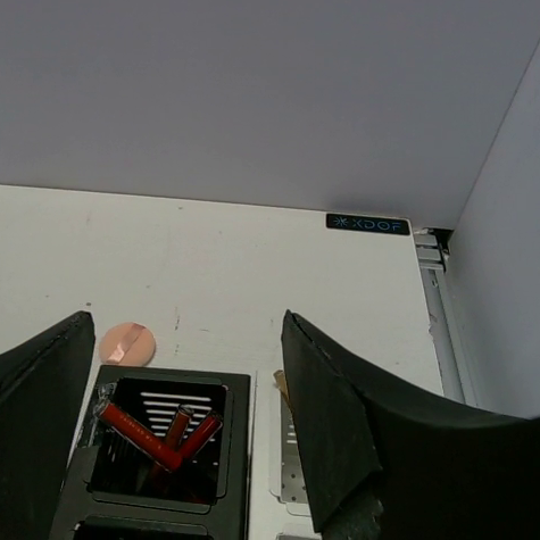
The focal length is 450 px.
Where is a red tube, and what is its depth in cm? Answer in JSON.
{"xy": [108, 412], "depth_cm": 28.4}
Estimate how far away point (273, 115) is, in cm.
54.9
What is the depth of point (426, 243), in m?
0.602
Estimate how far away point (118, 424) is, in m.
0.285
